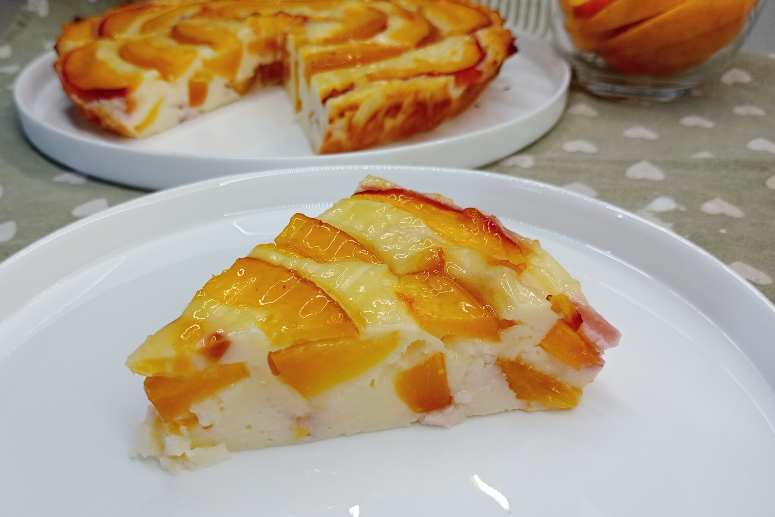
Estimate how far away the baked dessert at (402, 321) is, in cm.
16.7
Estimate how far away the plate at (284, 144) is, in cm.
37.7
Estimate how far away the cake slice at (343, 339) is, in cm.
16.7
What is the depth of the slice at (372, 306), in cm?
16.7
